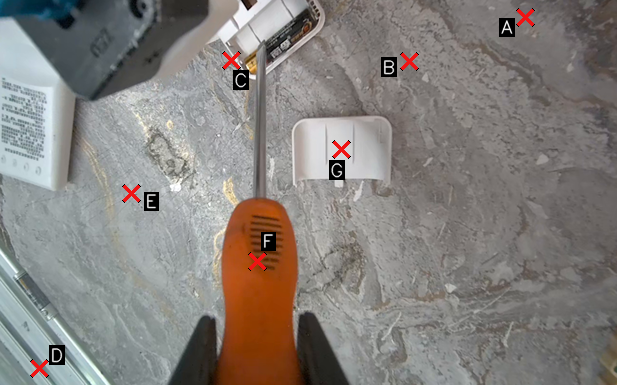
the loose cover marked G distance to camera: 7.6 inches
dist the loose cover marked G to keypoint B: 2.3 inches
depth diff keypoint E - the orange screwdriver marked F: 4.6 inches
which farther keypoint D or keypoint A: keypoint D
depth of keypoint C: 7.1 inches
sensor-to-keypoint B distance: 7.2 inches
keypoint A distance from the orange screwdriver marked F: 7.3 inches
